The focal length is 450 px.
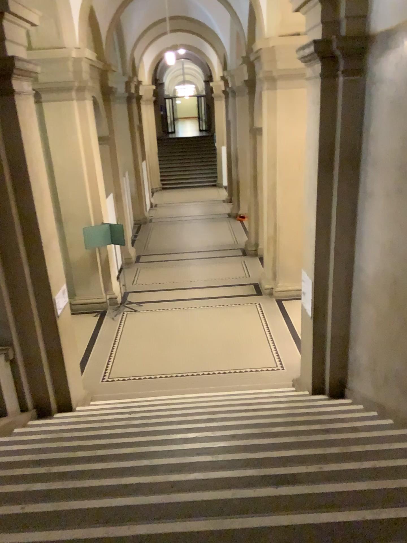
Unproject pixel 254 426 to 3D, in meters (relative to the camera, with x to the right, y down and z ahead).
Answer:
(0.44, 1.37, 3.82)

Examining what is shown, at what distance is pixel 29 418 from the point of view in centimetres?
480

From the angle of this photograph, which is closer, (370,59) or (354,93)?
(370,59)

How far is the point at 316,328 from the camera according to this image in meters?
4.89

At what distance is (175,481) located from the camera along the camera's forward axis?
2568mm

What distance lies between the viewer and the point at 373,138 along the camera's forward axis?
3.88 metres

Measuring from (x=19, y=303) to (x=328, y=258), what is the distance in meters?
3.26

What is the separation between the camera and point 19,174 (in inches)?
177

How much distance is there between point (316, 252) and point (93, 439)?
2787mm

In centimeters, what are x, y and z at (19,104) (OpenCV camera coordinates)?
(-199, -175, 486)

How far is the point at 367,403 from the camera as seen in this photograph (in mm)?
4273

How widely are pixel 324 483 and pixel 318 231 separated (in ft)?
8.81

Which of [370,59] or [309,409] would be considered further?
[309,409]

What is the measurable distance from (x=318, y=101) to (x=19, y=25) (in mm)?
2979

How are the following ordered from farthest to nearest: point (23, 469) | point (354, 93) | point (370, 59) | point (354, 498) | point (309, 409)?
1. point (309, 409)
2. point (354, 93)
3. point (370, 59)
4. point (23, 469)
5. point (354, 498)

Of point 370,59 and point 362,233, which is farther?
point 362,233

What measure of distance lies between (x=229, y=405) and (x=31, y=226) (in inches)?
110

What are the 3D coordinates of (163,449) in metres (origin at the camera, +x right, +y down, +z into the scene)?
(-0.29, 1.35, 3.31)

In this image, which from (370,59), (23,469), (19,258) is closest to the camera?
(23,469)

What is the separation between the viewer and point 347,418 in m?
3.87

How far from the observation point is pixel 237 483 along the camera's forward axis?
2.51 metres

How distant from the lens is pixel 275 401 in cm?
480

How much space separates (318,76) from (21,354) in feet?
13.5
